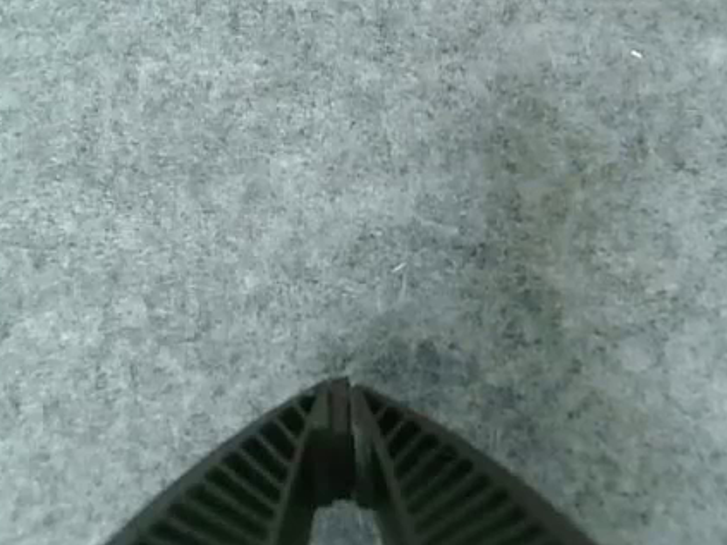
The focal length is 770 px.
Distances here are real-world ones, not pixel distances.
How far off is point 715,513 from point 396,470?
8.5 cm

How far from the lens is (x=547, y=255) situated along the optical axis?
0.561 feet

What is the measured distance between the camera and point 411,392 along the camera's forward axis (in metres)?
0.16

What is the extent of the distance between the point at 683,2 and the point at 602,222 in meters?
0.07

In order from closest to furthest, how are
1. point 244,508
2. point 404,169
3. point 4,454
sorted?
point 244,508
point 4,454
point 404,169

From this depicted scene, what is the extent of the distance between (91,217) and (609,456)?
0.12m

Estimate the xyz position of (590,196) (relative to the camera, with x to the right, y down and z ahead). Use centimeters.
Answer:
(5.2, -1.7, 17.6)

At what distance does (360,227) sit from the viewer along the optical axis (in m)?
0.17

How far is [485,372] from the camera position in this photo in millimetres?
163

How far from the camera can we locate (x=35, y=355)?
0.16 m

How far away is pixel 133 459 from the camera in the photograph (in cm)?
15.5

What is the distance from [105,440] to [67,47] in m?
0.09

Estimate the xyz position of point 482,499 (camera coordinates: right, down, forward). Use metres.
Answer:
(0.015, 0.028, 0.097)

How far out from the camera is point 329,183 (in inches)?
6.90

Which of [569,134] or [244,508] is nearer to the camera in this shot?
[244,508]

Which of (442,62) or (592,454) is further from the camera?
(442,62)

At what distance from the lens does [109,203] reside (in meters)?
0.17

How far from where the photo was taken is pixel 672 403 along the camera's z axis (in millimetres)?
161

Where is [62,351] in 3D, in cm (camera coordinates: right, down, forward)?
(-6.1, 1.6, 16.2)

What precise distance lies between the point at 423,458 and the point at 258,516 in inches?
0.92

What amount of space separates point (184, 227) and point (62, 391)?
1.64 inches

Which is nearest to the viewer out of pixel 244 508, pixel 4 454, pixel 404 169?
pixel 244 508

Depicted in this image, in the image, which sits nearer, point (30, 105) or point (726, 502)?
point (726, 502)
